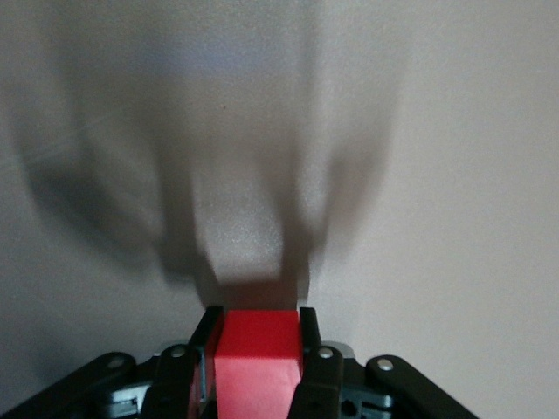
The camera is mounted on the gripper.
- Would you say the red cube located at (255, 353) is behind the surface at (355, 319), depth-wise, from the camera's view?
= no
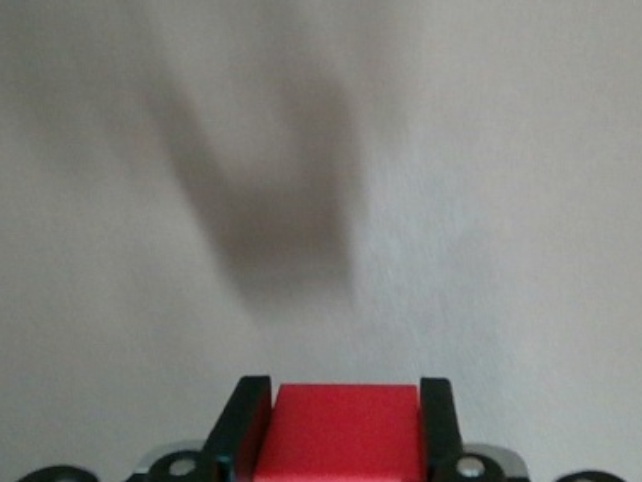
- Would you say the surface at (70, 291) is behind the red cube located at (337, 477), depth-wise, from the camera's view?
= yes
